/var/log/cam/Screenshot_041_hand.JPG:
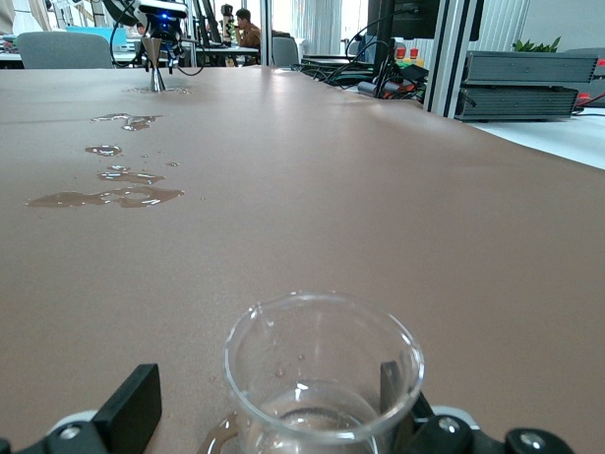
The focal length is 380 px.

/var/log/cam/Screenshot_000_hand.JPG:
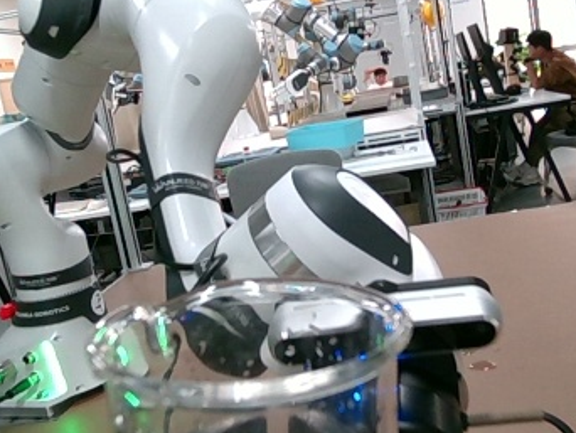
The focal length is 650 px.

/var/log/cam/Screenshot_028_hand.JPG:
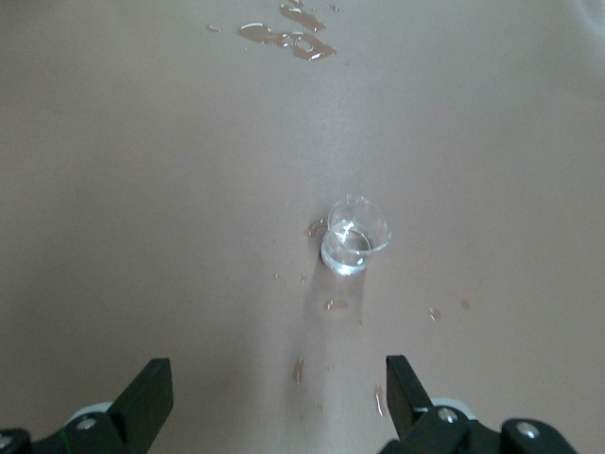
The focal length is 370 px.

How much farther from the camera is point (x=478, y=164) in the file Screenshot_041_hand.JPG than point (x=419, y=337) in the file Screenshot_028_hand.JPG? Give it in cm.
14.7 cm.
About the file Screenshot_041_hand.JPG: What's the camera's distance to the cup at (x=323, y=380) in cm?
Approx. 17.1 cm.
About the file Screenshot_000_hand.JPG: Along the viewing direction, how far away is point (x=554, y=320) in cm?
Approx. 90.8 cm.
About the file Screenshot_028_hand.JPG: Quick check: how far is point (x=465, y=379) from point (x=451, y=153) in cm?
Approx. 23.1 cm.
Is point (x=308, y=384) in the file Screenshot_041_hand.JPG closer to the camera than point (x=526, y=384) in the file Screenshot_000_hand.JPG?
Yes.
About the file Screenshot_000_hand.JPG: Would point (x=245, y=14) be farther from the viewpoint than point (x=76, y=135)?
No.
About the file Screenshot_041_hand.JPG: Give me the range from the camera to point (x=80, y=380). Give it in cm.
Approx. 15.9 cm.
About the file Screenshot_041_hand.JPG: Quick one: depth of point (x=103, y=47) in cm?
Approx. 214.2 cm.
